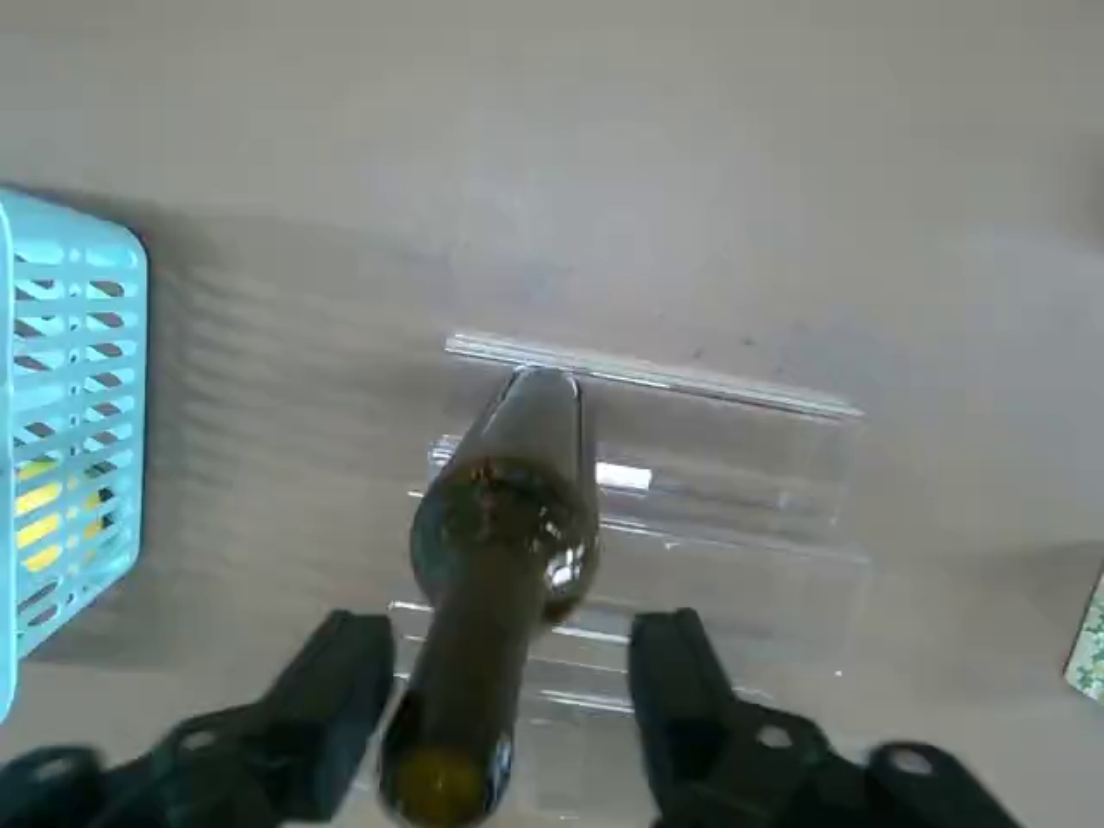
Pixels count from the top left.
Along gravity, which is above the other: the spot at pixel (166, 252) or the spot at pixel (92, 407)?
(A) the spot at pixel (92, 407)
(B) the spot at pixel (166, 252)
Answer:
(A) the spot at pixel (92, 407)
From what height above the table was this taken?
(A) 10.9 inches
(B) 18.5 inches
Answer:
(B) 18.5 inches
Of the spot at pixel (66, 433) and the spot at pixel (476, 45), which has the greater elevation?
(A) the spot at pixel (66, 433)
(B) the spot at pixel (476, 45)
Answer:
(A) the spot at pixel (66, 433)
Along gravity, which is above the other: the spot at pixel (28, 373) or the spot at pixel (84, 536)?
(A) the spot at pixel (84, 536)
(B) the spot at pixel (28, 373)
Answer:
(B) the spot at pixel (28, 373)
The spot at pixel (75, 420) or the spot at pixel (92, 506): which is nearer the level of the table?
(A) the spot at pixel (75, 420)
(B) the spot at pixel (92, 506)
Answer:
(B) the spot at pixel (92, 506)
